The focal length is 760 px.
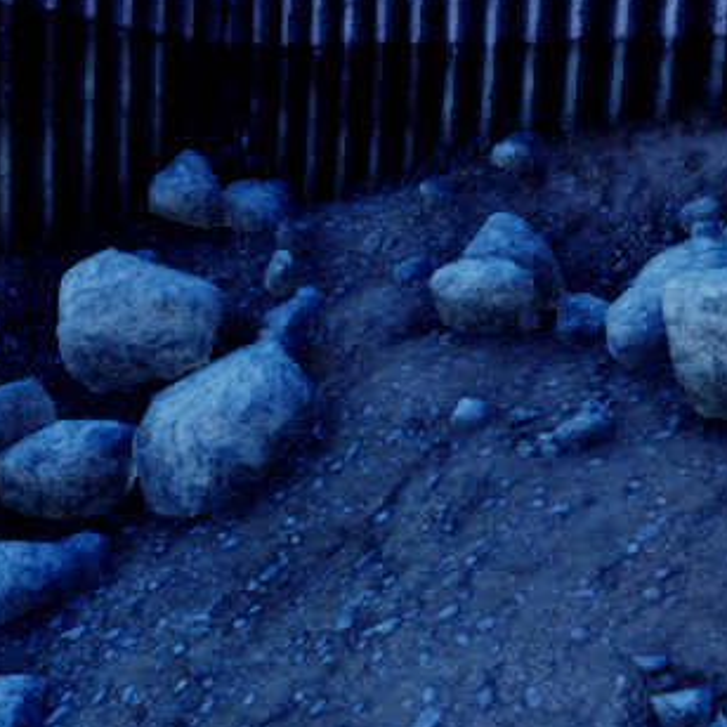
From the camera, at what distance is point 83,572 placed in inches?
200

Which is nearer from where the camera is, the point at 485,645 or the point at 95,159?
the point at 485,645

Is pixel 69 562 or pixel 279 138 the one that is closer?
pixel 69 562

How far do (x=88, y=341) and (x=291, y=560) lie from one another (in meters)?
3.35

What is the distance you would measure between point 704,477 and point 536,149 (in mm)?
5302

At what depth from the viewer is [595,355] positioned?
5030mm

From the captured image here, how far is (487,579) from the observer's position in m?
3.31

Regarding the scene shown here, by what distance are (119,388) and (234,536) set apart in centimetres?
286

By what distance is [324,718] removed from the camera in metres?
3.15

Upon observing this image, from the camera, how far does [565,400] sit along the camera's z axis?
450cm

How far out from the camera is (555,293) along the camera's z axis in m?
6.01

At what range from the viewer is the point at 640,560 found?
3.03 meters

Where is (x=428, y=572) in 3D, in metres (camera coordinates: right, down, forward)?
(0.31, 0.89, 3.59)

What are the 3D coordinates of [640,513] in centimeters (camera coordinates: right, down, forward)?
(118, 61, 328)

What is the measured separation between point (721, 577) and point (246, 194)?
7513 millimetres

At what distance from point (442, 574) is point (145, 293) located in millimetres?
4078

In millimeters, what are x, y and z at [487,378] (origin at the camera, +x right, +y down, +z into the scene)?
(837, 77, 5069)

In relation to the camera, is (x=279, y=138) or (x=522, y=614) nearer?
(x=522, y=614)

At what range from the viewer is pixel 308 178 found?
32.2 feet

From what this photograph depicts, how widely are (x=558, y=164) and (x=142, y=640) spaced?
5.68 m

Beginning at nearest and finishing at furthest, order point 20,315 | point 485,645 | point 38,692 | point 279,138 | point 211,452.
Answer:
point 485,645 < point 38,692 < point 211,452 < point 20,315 < point 279,138

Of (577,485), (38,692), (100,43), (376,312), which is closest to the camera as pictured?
(577,485)

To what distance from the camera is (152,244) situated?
30.4 feet
